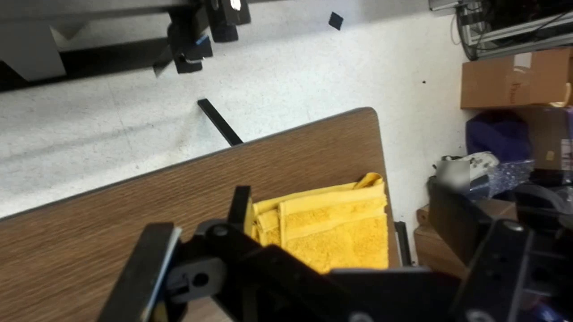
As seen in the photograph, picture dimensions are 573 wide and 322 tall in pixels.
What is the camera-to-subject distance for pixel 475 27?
1720 mm

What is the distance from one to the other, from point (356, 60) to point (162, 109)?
787 millimetres

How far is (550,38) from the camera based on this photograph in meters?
1.516

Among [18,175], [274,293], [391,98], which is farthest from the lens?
[391,98]

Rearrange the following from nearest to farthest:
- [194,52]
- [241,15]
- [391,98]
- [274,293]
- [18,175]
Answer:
[274,293]
[241,15]
[194,52]
[18,175]
[391,98]

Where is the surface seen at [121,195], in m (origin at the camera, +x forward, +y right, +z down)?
(0.281, -0.140, 0.029)

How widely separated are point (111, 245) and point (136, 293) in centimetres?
23.1

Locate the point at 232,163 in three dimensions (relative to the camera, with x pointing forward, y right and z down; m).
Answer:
(0.331, -0.054, 0.002)

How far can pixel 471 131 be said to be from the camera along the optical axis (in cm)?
183.4

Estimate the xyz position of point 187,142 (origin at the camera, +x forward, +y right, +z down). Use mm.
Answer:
(1063, -317, -61)

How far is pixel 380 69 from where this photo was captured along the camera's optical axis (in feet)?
4.640

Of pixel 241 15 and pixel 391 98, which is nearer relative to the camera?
pixel 241 15

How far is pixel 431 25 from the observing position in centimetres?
155.7

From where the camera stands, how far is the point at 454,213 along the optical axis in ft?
0.446

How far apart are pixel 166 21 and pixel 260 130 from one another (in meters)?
0.452

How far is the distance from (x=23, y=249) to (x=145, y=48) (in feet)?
2.828

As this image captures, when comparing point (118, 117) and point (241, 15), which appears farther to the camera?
point (118, 117)

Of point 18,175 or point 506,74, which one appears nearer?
point 18,175

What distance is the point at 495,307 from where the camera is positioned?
7.2cm

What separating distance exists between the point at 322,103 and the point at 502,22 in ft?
3.781

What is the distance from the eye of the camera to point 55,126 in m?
0.892

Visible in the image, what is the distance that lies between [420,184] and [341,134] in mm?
1392

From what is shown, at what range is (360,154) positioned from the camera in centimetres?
41.6
